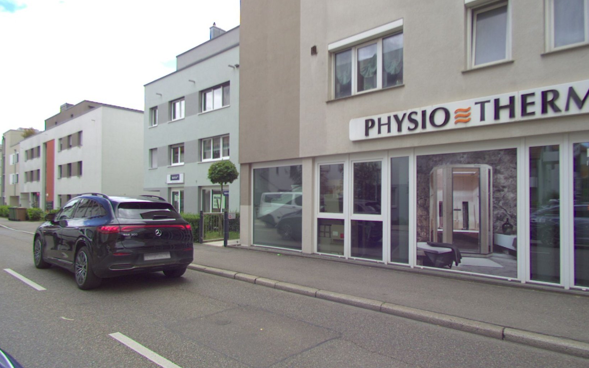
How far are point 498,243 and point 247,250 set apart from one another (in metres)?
6.25

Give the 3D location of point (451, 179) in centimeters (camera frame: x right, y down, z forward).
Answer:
(315, -8, 715)

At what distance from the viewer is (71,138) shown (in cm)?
3634

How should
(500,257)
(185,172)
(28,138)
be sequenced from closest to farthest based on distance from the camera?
(500,257) → (185,172) → (28,138)

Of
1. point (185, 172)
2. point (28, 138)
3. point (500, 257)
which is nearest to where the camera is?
point (500, 257)

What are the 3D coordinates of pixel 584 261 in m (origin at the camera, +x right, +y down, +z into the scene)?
(4.60, 1.19, 5.61)

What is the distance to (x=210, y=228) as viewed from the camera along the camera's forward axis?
628 centimetres

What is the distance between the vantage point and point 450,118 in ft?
23.2

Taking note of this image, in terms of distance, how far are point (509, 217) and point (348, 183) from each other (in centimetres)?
349

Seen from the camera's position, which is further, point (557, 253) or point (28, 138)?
point (28, 138)

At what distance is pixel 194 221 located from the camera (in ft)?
20.5

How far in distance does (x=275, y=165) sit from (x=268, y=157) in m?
0.29

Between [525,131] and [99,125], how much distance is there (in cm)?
3216

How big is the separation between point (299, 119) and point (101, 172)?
26.4m

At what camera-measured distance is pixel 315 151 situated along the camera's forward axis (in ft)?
30.2

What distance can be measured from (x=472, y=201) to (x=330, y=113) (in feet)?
12.6

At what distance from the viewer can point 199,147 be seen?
20747mm

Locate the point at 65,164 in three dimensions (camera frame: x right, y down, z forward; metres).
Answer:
(-23.30, -1.90, 36.55)

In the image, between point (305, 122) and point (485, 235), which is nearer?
point (485, 235)

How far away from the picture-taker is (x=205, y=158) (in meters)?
21.2

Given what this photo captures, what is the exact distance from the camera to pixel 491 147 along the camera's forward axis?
6685 millimetres

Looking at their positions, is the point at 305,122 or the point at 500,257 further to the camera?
the point at 305,122

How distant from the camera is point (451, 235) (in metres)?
7.07
